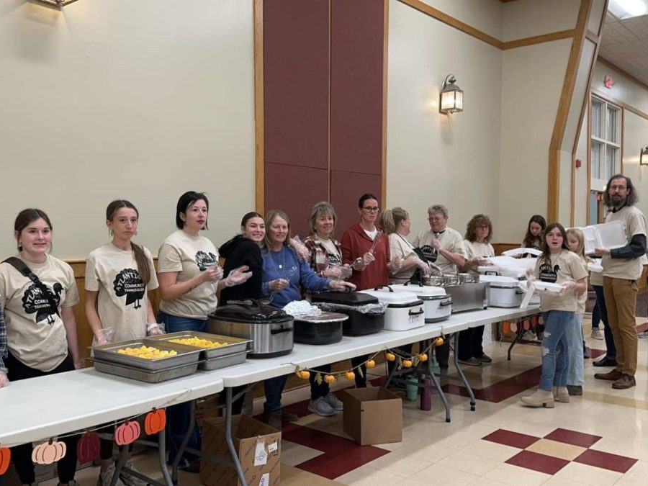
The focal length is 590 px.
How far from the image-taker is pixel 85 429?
2.03 metres

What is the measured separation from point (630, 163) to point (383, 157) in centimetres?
797

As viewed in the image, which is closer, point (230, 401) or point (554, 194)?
point (230, 401)

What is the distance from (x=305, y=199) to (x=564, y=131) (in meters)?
3.80

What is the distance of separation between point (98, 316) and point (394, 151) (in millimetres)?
3782

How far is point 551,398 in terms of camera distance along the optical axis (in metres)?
4.22

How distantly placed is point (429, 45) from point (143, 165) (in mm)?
3747

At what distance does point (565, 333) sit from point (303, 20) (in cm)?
308

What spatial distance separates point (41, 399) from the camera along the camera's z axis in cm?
203

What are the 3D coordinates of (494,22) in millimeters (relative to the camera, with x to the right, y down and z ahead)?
(2050, -2657, 7227)

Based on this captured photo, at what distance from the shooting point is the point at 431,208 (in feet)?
16.7

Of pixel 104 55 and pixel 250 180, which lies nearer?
pixel 104 55

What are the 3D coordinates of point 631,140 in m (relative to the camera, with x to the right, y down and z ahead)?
(5.83, -1.96, 11.45)

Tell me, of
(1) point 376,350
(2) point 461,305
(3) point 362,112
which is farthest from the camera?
(3) point 362,112

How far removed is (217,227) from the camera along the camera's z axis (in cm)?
415

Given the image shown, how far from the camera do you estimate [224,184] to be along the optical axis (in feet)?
13.7

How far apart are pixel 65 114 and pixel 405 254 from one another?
104 inches

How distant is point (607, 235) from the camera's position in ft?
15.4

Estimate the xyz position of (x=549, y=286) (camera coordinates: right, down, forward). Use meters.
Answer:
(1.48, 0.29, 3.93)

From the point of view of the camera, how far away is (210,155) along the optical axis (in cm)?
408

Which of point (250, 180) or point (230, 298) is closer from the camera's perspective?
point (230, 298)

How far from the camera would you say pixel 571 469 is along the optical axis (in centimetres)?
314

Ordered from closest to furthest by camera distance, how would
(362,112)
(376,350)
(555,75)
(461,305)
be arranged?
(376,350), (461,305), (362,112), (555,75)
